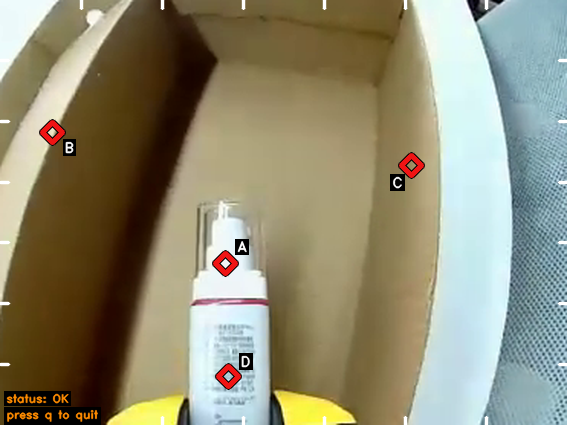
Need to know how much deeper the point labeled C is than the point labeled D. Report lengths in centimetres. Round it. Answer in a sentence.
The front-to-back separation from the point labeled D back to the point labeled C is 5 centimetres.

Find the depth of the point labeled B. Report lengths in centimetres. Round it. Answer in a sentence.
From where the picture was taken, the point labeled B is about 11 centimetres away.

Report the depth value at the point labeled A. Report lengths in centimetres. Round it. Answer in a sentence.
The camera's distance to the point labeled A comes out to 11 centimetres.

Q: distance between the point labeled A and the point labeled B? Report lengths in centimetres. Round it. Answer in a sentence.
The estimated distance from the point labeled B to the point labeled A is 10 centimetres.

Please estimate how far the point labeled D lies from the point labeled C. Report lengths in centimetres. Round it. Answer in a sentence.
The point labeled D and the point labeled C sit about 11 centimetres from each other.

